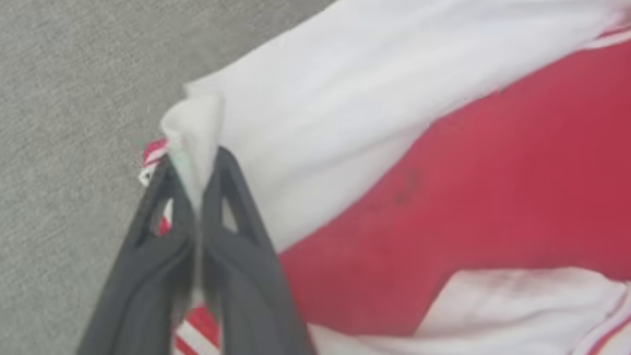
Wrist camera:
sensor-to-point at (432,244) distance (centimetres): 22.8
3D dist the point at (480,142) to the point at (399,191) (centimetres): 4.1
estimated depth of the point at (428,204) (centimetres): 23.2
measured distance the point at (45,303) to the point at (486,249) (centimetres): 17.9
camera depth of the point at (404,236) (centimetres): 22.8
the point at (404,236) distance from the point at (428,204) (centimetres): 1.7
